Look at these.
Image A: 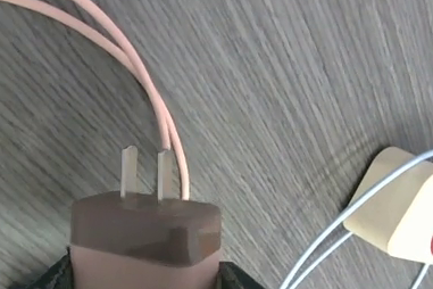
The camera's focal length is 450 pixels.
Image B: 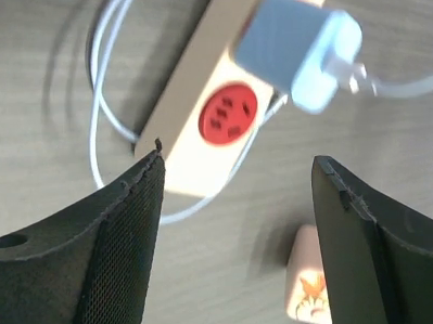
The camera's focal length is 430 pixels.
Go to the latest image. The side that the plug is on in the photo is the right.
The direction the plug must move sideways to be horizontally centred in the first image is right.
